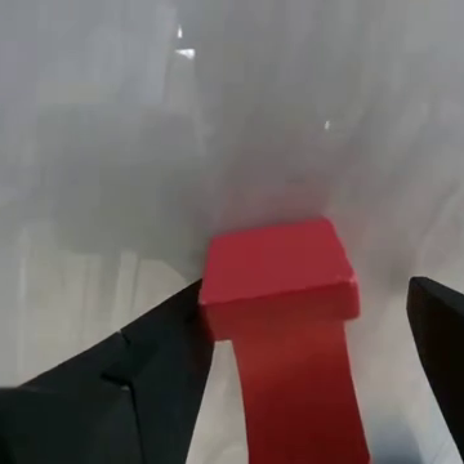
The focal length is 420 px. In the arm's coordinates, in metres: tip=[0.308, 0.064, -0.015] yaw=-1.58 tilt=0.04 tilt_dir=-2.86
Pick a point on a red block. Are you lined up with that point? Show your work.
Red block: at (279, 273)
Going straight down, the gripper lands at: (322, 299)
Offset right in the image ≈ -0.012 m
Offset up in the image ≈ 0.020 m
Image right, in the arm's axes = (cos(yaw), sin(yaw)) = (cos(-1.58), sin(-1.58)) = (-0.009, -1.000)
Image up, in the arm's axes = (-sin(yaw), cos(yaw)) = (1.000, -0.009)
Move = offset right * image right + offset up * image up = -0.012 * (-0.009, -1.000) + 0.020 * (1.000, -0.009) = (0.020, 0.012) m
Target = tip + move = (0.308, 0.064) + (0.020, 0.012) = (0.328, 0.076) m
Distance to move = sqrt(0.020^2 + 0.012^2) = 0.023 m
Lined up (within 0.02 m)? 0.023 >= 0.02, so no
